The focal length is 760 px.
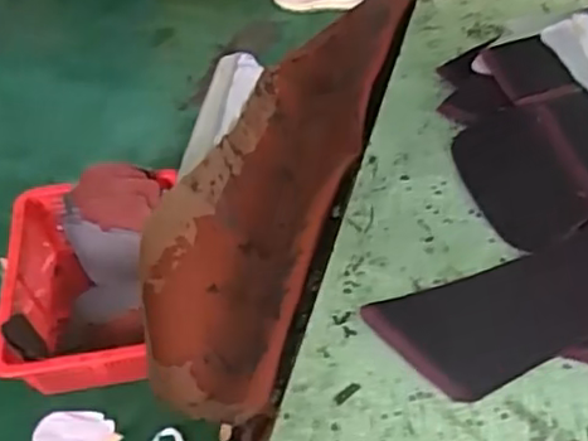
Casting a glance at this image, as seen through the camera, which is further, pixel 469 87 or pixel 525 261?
pixel 469 87

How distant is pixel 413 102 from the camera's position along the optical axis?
17.44 inches

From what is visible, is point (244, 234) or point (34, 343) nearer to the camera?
point (244, 234)

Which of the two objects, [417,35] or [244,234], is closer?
[244,234]

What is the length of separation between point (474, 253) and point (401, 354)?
6.7 centimetres

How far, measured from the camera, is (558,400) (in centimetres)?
29.7

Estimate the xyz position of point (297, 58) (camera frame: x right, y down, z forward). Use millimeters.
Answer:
(3, -112, 522)

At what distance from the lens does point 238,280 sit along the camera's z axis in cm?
37.4

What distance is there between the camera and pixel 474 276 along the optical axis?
13.59 inches

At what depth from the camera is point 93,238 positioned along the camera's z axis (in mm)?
1393

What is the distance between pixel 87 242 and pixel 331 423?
3.845ft

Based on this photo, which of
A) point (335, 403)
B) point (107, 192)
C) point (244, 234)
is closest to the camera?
point (335, 403)

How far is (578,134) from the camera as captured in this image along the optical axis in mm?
381

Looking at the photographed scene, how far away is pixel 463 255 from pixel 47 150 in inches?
62.18

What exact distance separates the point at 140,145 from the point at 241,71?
49.23 inches

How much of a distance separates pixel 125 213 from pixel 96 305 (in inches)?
6.63

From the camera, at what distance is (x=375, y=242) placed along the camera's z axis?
364mm

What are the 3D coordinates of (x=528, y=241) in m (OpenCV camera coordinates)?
(0.108, 0.009, 0.352)

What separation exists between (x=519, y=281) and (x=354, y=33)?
0.818 ft

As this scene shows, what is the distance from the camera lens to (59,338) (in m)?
1.285

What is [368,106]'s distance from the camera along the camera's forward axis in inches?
18.11

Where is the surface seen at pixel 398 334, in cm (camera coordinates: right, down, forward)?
(4.4, 4.8, 32.5)

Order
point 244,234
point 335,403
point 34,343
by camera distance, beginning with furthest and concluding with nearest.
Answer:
point 34,343, point 244,234, point 335,403
